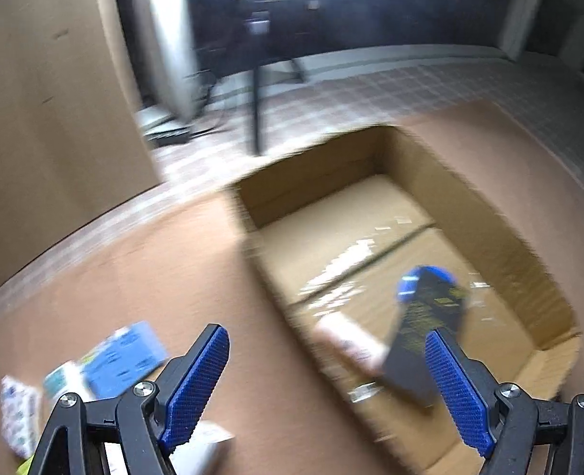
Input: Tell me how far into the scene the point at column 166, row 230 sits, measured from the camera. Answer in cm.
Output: 28.1 cm
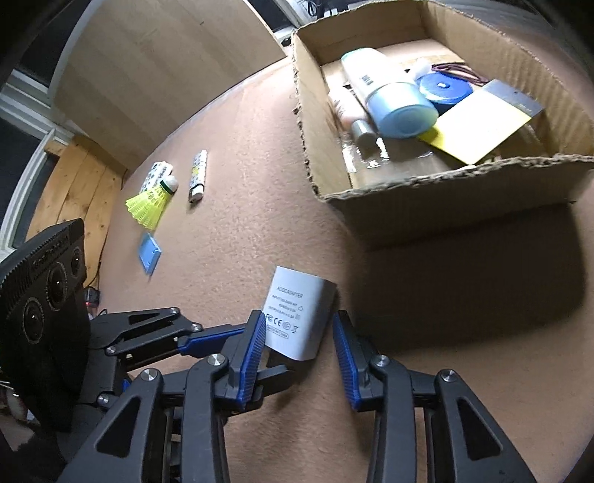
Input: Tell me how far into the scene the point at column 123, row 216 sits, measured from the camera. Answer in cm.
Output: 42.3 cm
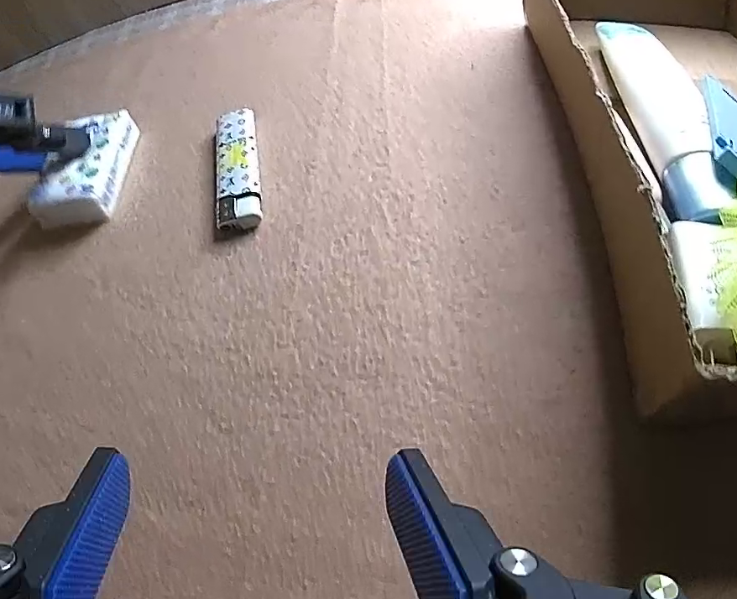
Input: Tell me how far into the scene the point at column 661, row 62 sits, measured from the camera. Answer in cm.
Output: 21.9 cm
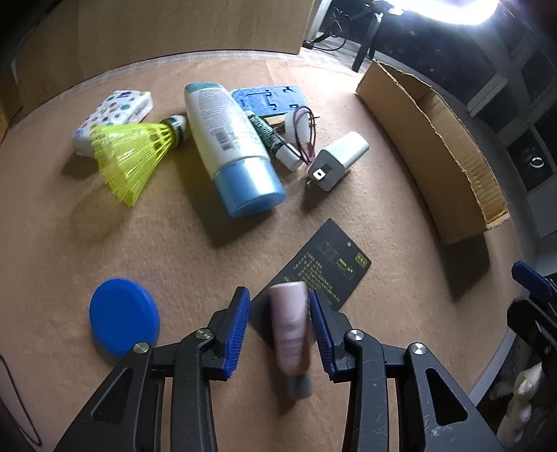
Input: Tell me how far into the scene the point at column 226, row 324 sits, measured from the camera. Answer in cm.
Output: 8.7 cm
